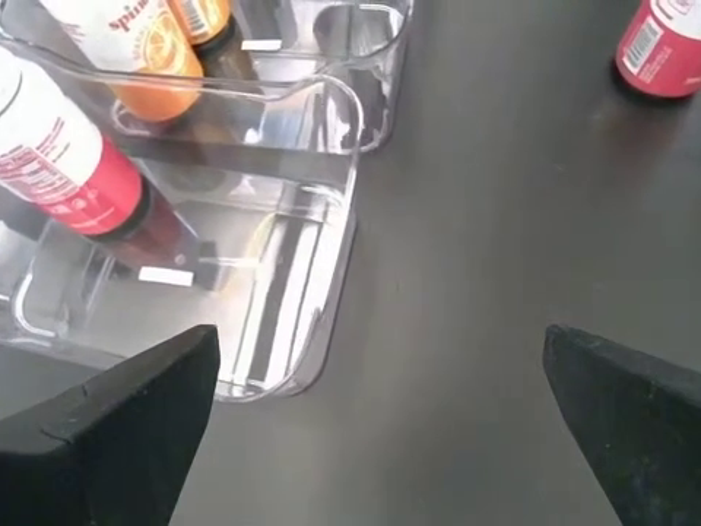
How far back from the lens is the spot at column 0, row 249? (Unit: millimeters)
The depth is 349 mm.

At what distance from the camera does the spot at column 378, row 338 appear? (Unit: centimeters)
Approximately 30.8 cm.

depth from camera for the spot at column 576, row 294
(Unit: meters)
Estimated at 0.307 m.

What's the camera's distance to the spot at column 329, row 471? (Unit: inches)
11.2 in from the camera.

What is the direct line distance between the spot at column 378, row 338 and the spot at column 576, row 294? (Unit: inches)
roughly 5.1 in

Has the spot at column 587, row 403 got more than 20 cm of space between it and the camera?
No

